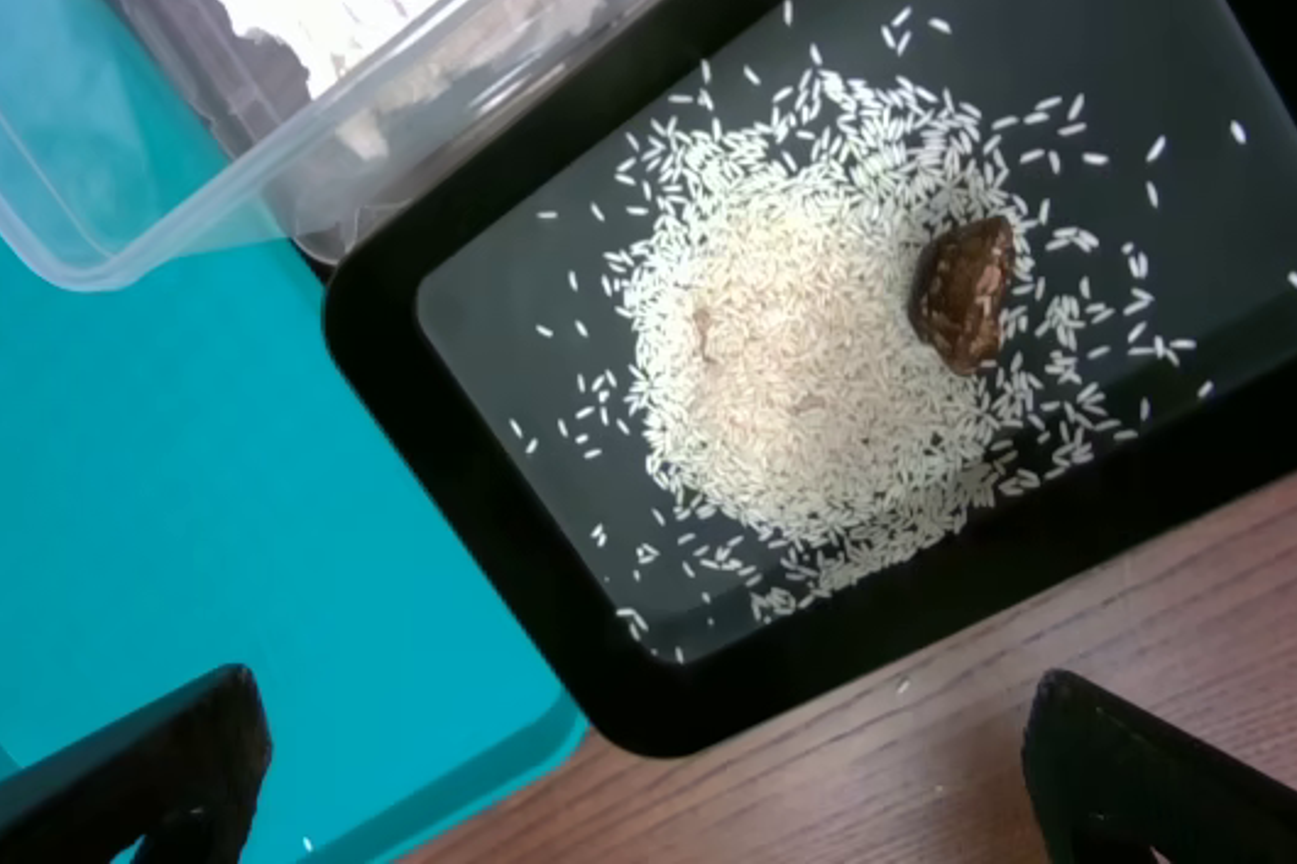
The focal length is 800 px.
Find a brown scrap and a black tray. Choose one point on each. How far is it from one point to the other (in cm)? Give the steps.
Brown scrap: pixel (967, 287), depth ≈ 22.0 cm
Black tray: pixel (1237, 155), depth ≈ 21.4 cm
Gap in the image plane ≈ 8.0 cm
Depth gap = 22.0 - 21.4 = 0.6 cm
Straight-line distance = √(gap in the image plane² + depth gap²) = √(8.0² + 0.6²) = 8.0 cm
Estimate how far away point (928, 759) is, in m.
0.281
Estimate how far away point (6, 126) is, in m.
0.184
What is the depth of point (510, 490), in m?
0.278
